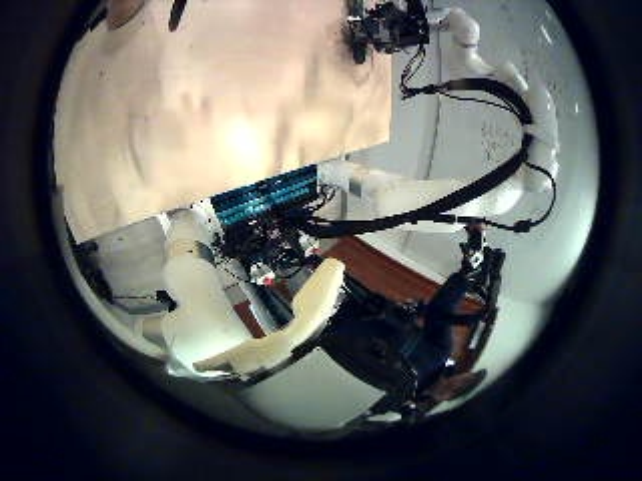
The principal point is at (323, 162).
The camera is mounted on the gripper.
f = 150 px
Question: Would pixel (380,149) be farther from the viewpoint than pixel (324,99)?
Answer: Yes

Question: From this vantage point, how far off is pixel (283,123), in millimetres?
Answer: Around 336 millimeters

Question: What's the range from the camera to pixel (247,117), in millimetres?
Answer: Around 278 millimeters

